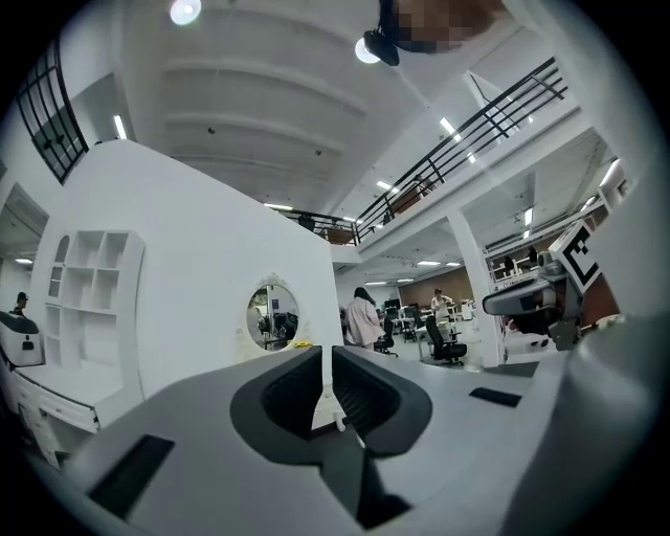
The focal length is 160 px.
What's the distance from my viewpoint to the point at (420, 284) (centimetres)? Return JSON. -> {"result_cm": 575}
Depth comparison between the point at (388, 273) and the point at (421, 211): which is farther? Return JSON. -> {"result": "point at (388, 273)"}
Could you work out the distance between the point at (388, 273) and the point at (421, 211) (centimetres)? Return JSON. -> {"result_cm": 358}
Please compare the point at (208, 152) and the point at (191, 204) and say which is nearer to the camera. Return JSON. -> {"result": "point at (191, 204)"}
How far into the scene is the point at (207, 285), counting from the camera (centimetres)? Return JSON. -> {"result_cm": 109}
